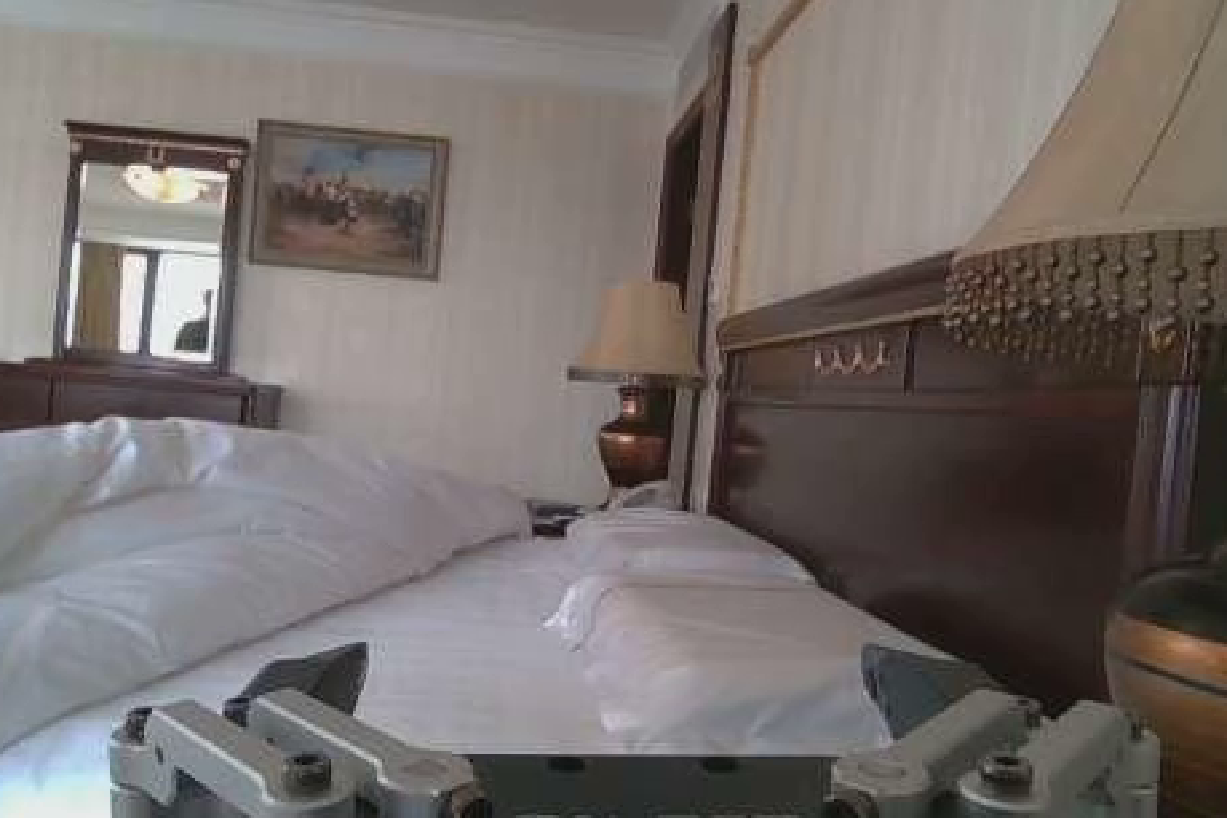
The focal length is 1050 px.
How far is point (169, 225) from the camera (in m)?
4.285
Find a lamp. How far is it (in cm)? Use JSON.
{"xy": [642, 343], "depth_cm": 309.3}
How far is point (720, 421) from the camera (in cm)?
277.3
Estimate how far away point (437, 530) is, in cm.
201.5
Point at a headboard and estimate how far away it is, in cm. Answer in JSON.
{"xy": [969, 495], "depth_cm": 135.6}
